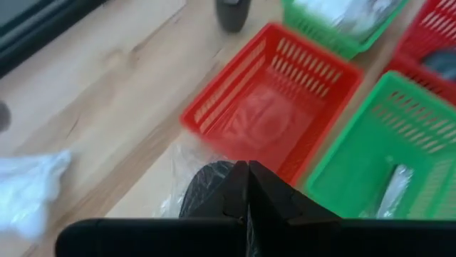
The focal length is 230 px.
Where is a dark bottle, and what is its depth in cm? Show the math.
Location: (236, 11)
Edges: (217, 16), (246, 16)
Span in the image = 246 - 217 = 29 px
True span ≈ 3.6 cm
Depth = focal length × true span / span in the image = 230 × 3.6 / 29 = 28.6 cm
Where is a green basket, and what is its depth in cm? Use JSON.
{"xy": [400, 131], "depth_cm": 25.6}
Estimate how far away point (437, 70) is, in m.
0.254
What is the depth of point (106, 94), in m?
0.280
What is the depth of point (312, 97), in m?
0.278
